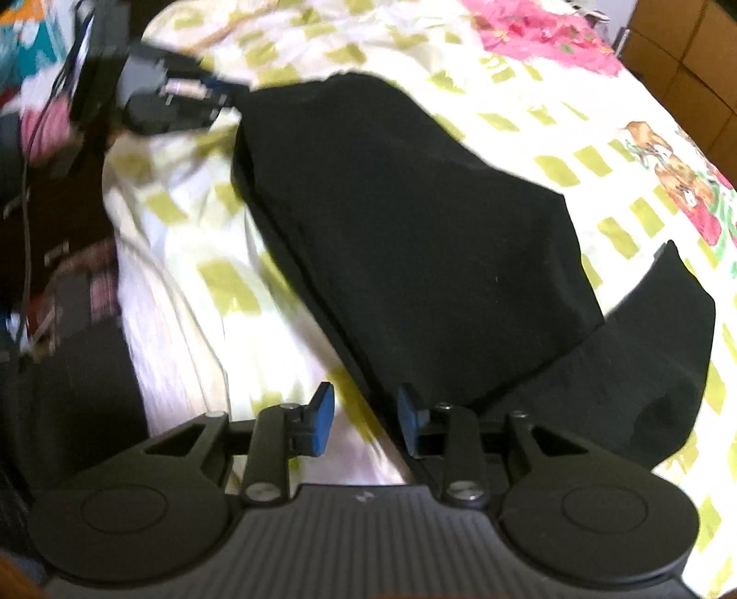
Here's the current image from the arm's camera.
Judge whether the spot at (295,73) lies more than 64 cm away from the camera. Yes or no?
no

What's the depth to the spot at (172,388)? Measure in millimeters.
~188 mm

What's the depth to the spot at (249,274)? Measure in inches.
~9.6 in

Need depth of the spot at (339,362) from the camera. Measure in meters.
~0.216 m

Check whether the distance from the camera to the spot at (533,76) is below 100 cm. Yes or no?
yes

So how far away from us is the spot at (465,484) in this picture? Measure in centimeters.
~5.7 cm

